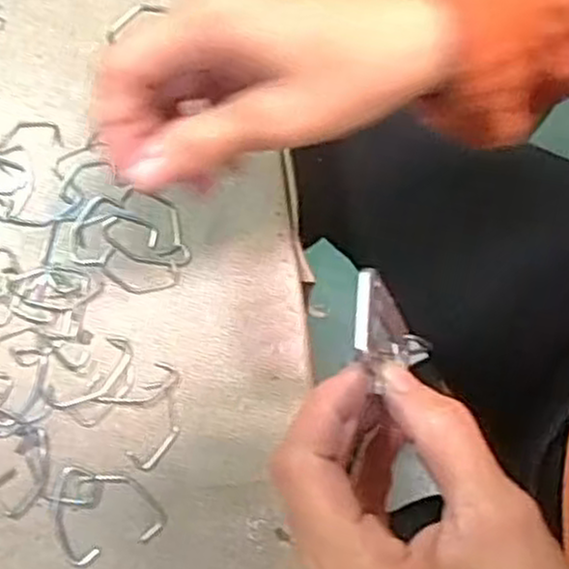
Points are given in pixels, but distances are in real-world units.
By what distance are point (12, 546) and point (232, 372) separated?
12.4cm

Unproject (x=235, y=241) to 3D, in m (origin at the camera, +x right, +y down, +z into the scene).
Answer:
(-0.025, -0.022, 0.378)

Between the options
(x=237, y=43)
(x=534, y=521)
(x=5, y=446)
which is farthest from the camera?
(x=5, y=446)

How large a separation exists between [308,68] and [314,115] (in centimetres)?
1.6

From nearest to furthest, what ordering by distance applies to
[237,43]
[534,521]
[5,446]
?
1. [534,521]
2. [237,43]
3. [5,446]

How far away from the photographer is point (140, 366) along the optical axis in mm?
359

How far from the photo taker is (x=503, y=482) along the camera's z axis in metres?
0.221

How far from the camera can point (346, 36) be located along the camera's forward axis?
246mm

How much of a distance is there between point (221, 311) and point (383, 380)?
144 mm

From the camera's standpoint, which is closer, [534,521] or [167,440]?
[534,521]

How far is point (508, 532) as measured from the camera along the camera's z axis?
0.214 metres

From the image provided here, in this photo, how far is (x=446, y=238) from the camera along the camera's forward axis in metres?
0.502

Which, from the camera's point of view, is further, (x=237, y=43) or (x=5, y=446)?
(x=5, y=446)

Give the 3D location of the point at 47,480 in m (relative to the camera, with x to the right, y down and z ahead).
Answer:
(-0.108, 0.088, 0.342)

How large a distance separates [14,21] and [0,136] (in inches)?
2.84

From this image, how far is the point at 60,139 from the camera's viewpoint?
0.387 m

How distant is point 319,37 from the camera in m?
0.243

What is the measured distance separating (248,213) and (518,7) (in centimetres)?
17.0

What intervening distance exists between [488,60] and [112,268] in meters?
0.203

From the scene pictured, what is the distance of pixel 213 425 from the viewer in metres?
0.353

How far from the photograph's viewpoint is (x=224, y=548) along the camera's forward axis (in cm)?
33.8

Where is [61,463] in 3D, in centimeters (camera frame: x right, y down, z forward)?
(-10.3, 8.1, 34.5)

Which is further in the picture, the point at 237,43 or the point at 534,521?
the point at 237,43
